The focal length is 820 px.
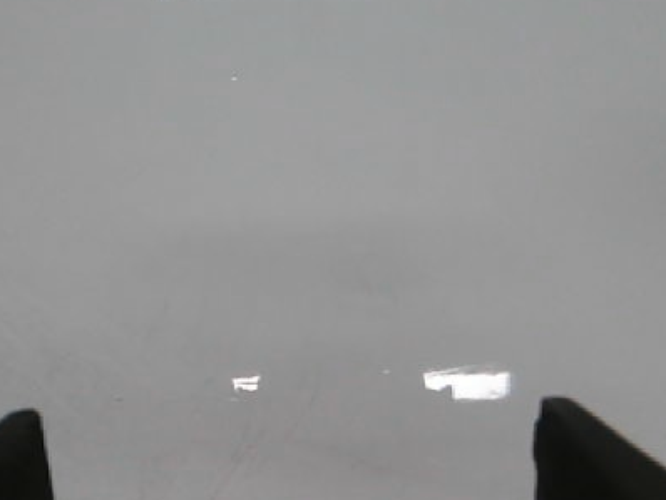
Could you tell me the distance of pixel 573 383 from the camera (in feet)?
1.091

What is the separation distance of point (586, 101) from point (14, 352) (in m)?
0.259

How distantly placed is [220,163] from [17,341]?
0.372ft

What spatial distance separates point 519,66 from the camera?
343 mm

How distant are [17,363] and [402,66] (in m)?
0.204

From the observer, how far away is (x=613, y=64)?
342 mm

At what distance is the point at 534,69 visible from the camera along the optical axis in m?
0.342

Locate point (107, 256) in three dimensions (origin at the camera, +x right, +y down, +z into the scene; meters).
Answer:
(-0.095, 0.003, 0.341)

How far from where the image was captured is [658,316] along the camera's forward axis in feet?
1.094

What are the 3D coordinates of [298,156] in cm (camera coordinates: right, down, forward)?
(-1.4, -3.9, 34.3)

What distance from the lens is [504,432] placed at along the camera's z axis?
332 mm

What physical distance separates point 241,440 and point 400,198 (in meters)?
0.119

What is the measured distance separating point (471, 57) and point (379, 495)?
18.3cm

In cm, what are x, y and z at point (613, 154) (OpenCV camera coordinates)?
(11.3, -3.9, 33.9)

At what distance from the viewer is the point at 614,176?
0.338 m

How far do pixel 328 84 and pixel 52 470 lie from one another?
10.22 inches

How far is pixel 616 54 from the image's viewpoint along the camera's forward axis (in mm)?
342

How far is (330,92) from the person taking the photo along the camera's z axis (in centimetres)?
34.4
